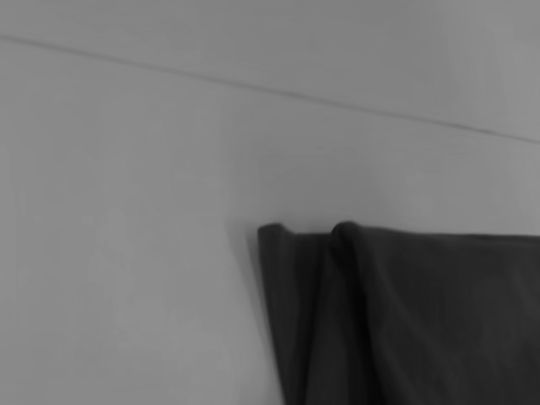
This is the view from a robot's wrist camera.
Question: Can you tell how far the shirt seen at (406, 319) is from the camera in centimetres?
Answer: Approx. 24.9 centimetres

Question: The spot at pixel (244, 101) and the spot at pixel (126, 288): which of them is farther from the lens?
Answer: The spot at pixel (244, 101)

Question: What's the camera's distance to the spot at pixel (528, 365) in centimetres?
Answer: Approx. 27.2 centimetres

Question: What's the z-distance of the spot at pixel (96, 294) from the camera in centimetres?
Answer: Approx. 22.0 centimetres

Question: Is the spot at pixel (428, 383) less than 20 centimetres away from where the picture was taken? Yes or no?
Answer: No

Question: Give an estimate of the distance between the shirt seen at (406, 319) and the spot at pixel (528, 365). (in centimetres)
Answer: Approx. 7.9 centimetres

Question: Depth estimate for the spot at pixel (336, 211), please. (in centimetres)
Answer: Approx. 30.5 centimetres

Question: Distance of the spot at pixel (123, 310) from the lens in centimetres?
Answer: Approx. 22.0 centimetres

